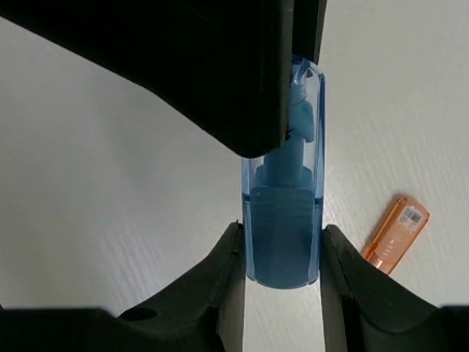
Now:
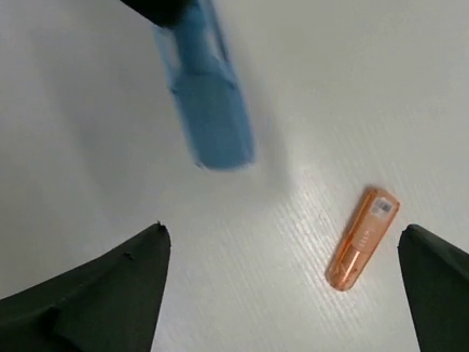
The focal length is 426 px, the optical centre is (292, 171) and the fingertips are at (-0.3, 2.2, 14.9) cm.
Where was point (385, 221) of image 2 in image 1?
[412, 232]
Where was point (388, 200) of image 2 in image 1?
[418, 209]
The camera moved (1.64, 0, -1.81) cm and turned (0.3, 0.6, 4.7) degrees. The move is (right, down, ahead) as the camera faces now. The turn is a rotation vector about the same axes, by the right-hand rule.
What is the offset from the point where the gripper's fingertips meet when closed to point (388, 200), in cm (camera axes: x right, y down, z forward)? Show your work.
Same point in image 1: (418, 209)
Lens distortion: small
Corrected for the turn = (418, 209) rotated by (-0.3, -0.6, -4.7) degrees = (416, 201)
Parallax in x = 416 - 388 = 28 px
Pixels from centre = 416 - 292 = 124 px
Depth = (focal length * move right - pixels from centre * move ahead) / parallax = (426 * 1.64 - 124 * (-1.81)) / 28 = (698.64 - (-224.44)) / 28 = 923.08 / 28 = 33.0 cm
Right of the camera = (x - centre x) * depth / focal length = (388 - 292) * 33.0 / 426 = 7.4 cm
Down from the camera = (y - centre y) * depth / focal length = (200 - 171) * 33.0 / 426 = 2.2 cm
Offset = (right, down, depth) - fingertips = (7.4, 2.2, 33.0) - (-0.3, 2.2, 14.9) = (7.7, 0.0, 18.1) cm
Is that point where the fingertips would close? no
